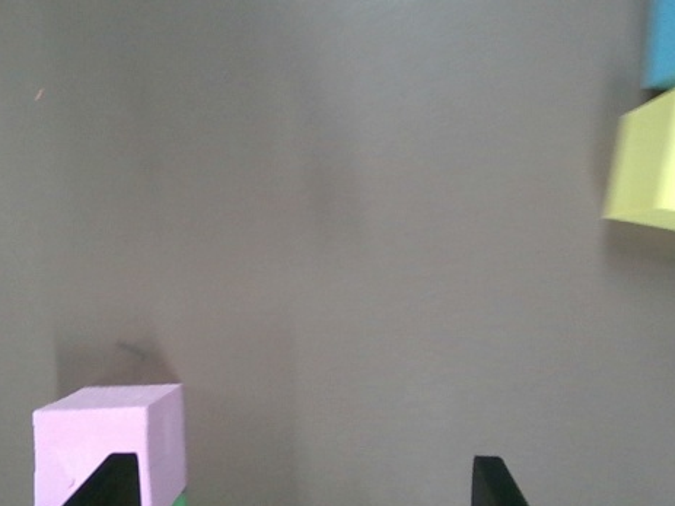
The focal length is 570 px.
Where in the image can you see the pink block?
(108, 446)

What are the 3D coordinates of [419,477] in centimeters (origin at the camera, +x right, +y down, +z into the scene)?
(4.9, 13.4, 33.1)

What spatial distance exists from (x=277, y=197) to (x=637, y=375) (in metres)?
0.238

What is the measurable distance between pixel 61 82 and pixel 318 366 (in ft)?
0.750

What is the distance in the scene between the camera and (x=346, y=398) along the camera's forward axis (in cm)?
33.3

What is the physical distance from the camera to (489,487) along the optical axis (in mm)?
130

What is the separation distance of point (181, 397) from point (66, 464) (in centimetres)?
7.5

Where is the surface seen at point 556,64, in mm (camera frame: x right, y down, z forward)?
(129, -110, 334)

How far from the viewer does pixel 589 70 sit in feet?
1.095

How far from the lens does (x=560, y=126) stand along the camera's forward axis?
33.3 centimetres

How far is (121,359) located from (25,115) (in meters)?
0.157

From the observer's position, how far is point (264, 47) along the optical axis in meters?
0.338

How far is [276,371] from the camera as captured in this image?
334 mm

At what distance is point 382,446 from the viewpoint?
33.2 cm

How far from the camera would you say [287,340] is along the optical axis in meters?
0.334
